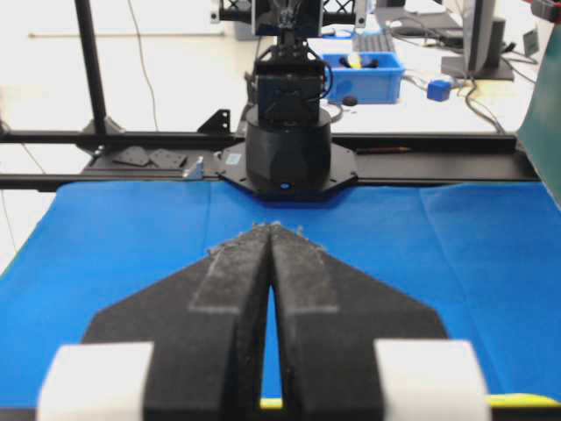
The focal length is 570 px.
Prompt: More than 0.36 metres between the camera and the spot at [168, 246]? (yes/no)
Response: yes

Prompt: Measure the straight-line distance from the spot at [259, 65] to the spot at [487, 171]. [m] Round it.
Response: It's about 0.39 metres.

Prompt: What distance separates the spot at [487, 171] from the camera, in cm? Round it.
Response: 87 centimetres from the camera.

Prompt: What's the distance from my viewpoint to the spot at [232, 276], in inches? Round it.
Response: Roughly 4 inches.

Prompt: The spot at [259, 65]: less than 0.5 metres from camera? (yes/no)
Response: no

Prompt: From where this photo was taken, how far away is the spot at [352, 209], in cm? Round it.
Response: Maybe 77 centimetres.

